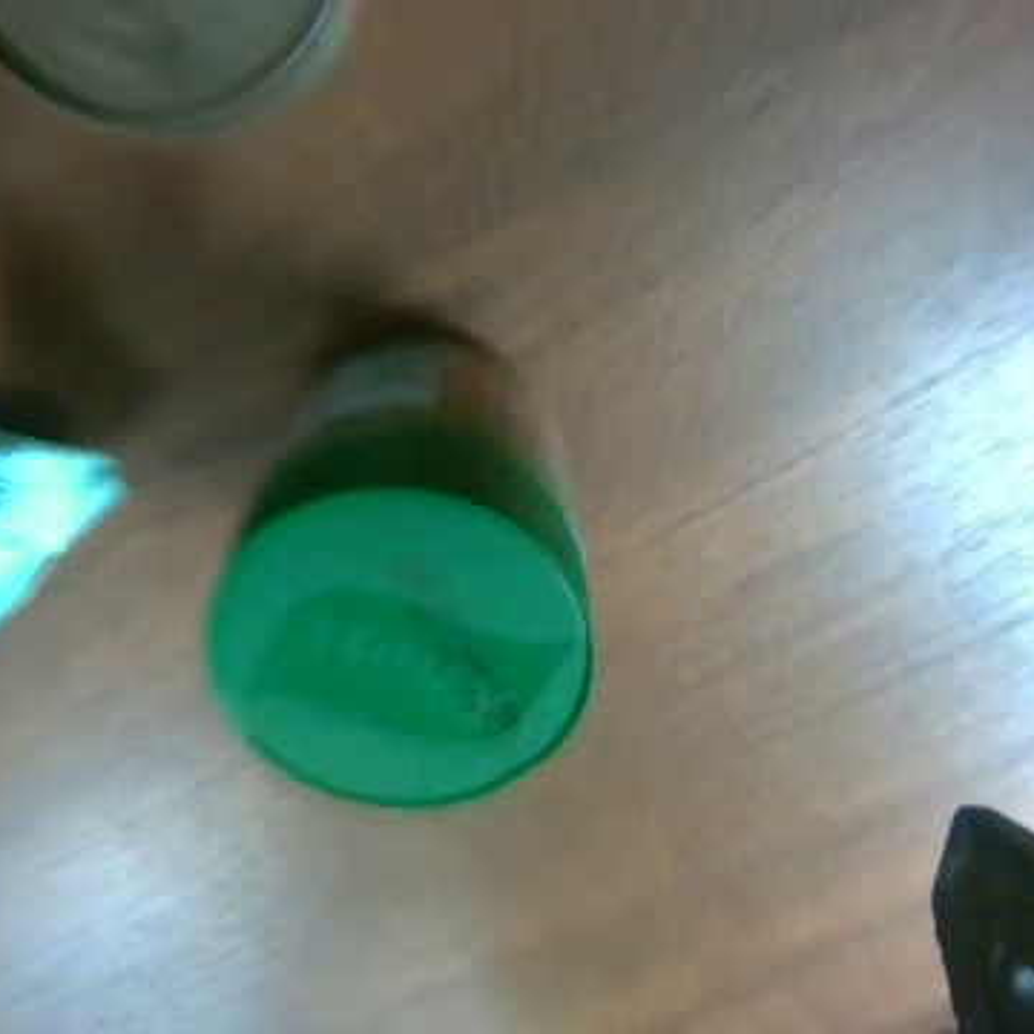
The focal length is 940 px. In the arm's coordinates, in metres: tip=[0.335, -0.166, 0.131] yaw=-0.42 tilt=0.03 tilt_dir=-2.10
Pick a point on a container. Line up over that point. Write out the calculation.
Container: pixel (403, 613)
Where the gripper would land: (465, 576)
Gap right in the picture ≈ -0.010 m
Gap up in the picture ≈ -0.007 m
Picture right, in the arm's axes = (cos(yaw), sin(yaw)) = (cos(-0.42), sin(-0.42)) = (0.913, -0.408)
Picture up, in the arm's axes = (-sin(yaw), cos(yaw)) = (0.408, 0.913)
Move = gap right × picture right + gap up × picture up = -0.010 × (0.913, -0.408) + (-0.007) × (0.408, 0.913) = (-0.012, -0.002) m
New position = tip + move = (0.335, -0.166) + (-0.012, -0.002) = (0.323, -0.168) m
Length of the move = √((-0.012)² + (-0.002)²) = 0.012 m
Lined up before the move (within 0.02 m)? 0.012 < 0.02, so yes
